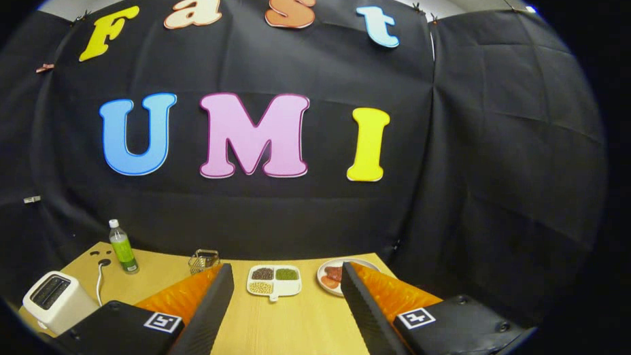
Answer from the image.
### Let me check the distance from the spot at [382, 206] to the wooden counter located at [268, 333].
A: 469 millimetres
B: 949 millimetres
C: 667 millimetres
C: 667 millimetres

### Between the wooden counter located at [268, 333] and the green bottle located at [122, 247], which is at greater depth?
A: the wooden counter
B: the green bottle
B: the green bottle

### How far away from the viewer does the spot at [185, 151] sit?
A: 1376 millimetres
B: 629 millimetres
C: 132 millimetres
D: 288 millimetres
B: 629 millimetres

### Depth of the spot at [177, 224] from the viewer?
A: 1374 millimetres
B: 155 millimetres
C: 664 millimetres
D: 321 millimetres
C: 664 millimetres

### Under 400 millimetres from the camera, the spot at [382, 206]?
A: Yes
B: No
B: No

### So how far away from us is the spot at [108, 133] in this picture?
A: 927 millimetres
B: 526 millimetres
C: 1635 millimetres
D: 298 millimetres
B: 526 millimetres

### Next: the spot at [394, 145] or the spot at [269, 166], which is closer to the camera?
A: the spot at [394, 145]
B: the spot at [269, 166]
B: the spot at [269, 166]

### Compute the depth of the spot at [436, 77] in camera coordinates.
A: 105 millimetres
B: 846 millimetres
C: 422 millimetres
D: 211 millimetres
B: 846 millimetres

